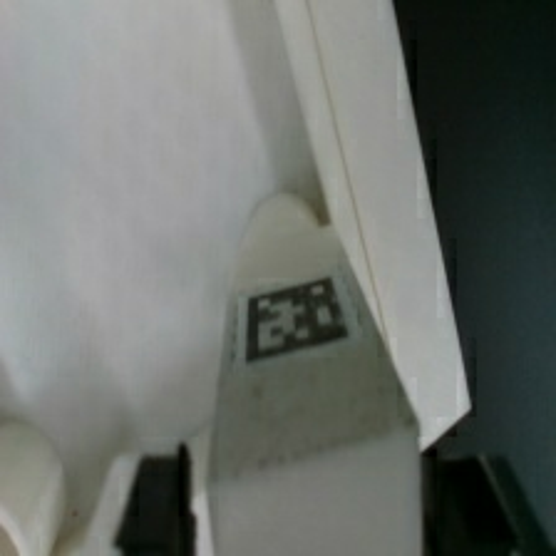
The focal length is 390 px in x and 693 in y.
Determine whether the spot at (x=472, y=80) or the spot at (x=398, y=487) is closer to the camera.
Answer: The spot at (x=398, y=487)
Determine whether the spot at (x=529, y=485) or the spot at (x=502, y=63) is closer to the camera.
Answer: The spot at (x=502, y=63)
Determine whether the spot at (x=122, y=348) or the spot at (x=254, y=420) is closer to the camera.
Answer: The spot at (x=254, y=420)
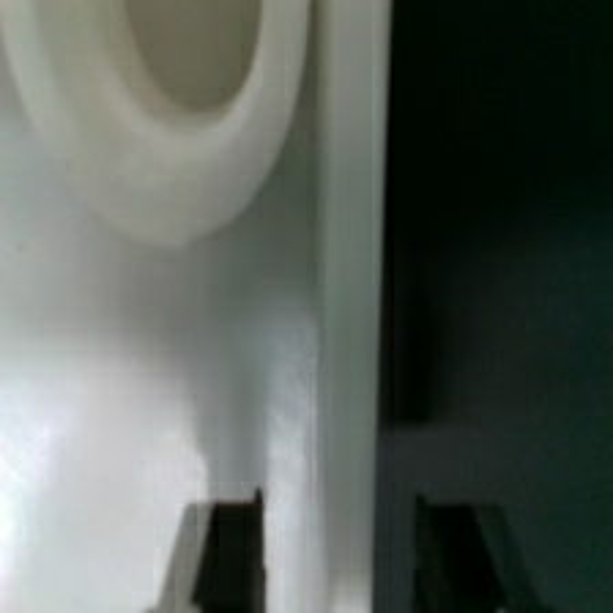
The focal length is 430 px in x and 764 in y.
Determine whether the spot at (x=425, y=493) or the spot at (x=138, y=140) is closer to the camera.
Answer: The spot at (x=138, y=140)
